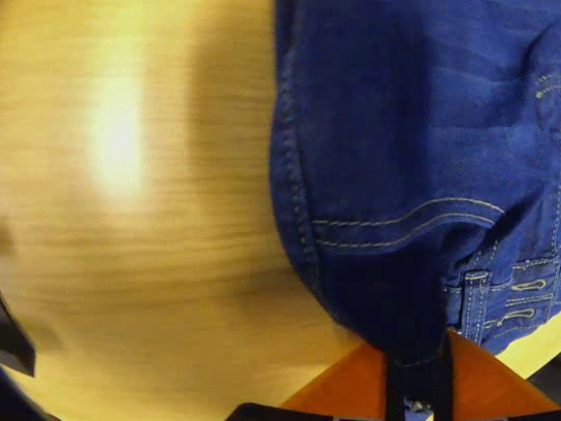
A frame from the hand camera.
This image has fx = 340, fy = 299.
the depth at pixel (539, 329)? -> Around 19.2 cm.
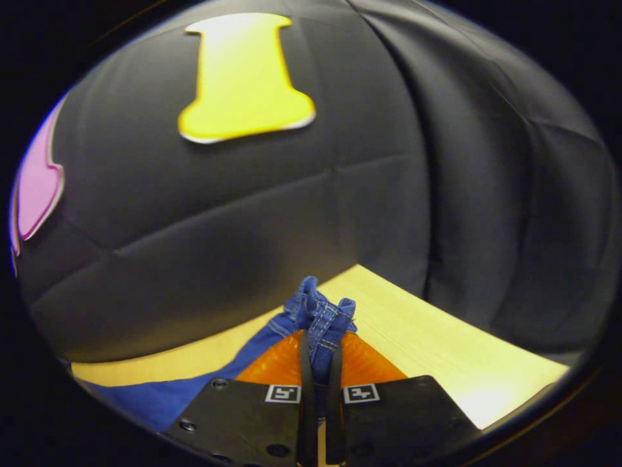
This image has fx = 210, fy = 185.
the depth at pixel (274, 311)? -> Around 40.7 cm.
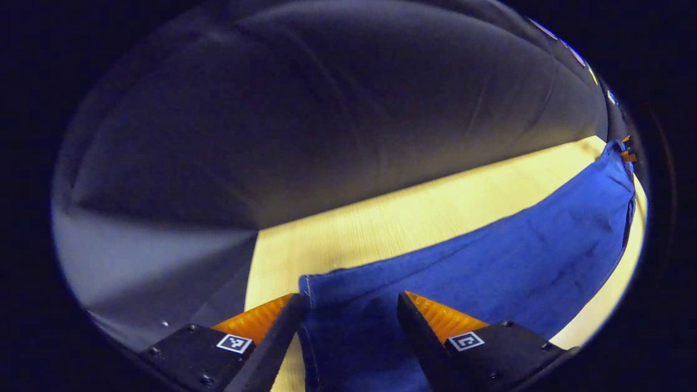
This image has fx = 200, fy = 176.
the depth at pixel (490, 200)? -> Around 26.4 cm.
